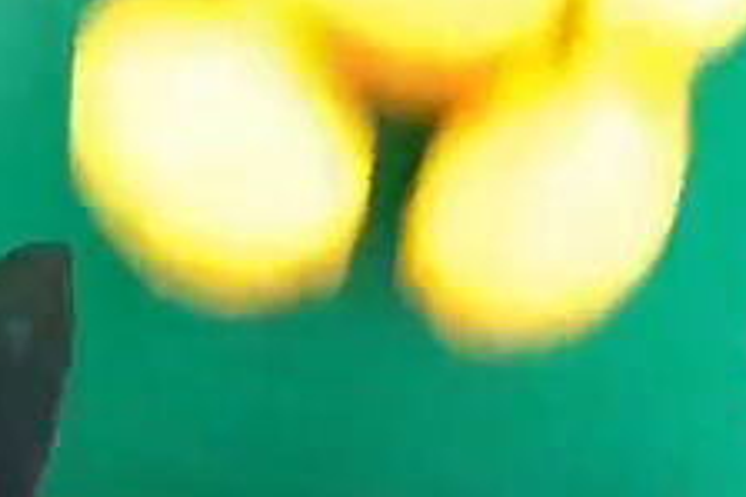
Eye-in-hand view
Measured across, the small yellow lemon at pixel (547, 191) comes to 53mm.
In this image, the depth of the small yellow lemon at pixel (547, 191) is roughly 224mm.
